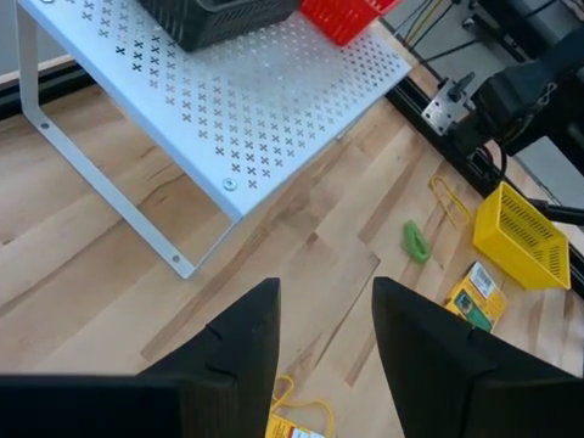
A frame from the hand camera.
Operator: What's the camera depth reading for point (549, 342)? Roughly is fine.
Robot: 58cm
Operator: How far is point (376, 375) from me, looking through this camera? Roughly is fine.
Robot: 41cm
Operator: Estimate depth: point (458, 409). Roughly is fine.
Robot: 6cm
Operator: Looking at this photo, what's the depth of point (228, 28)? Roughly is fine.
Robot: 30cm
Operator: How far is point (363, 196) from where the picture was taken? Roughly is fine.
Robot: 53cm
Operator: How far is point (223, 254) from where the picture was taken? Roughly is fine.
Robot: 39cm
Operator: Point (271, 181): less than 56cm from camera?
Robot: yes
